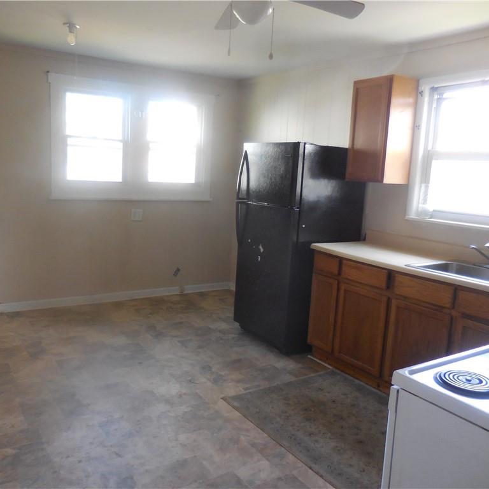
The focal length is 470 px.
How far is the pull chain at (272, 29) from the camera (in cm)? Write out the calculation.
Edge pixels: (272, 7), (271, 60)
Actual size ≈ 25.1 cm
Size in pixels = √((272 − 271)² + (60 − 7)²) = 53 px
Distance from the camera = focal length × actual size / size in pixels = 470 × 25.1 / 53 = 222.6 cm
